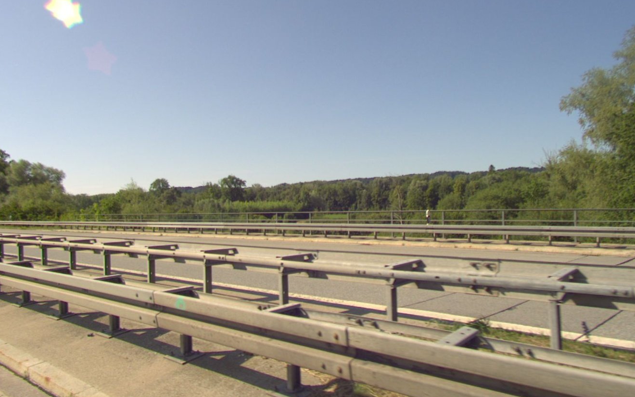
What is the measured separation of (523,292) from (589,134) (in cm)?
3966

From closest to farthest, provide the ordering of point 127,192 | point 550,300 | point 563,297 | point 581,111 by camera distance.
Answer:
1. point 550,300
2. point 563,297
3. point 581,111
4. point 127,192

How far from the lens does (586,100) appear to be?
36038 mm

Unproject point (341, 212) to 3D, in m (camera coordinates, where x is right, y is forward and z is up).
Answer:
(1.07, 21.91, -0.64)

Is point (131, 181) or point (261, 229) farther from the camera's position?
point (131, 181)

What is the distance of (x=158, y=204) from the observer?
50.8 metres

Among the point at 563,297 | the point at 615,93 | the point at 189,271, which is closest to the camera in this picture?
the point at 563,297

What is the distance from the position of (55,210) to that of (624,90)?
69.3 metres

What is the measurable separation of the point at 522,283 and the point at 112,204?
2082 inches

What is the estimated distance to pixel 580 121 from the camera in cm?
3496

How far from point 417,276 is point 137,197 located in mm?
51100

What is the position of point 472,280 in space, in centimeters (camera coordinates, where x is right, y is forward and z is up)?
(119, 376, -62)

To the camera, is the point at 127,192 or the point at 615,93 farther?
the point at 127,192

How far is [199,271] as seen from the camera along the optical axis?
998cm

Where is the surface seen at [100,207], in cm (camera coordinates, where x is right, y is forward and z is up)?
(-2390, 5170, -97)

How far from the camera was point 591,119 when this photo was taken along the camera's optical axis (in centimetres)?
3182

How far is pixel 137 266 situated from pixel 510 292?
9009 mm

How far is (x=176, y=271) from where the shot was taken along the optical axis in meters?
9.82

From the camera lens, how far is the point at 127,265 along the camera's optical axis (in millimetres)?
11204

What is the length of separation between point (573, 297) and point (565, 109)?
36.9 m

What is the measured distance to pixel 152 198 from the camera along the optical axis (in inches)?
2023

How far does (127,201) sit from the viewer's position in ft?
163

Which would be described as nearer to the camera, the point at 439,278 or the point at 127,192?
the point at 439,278
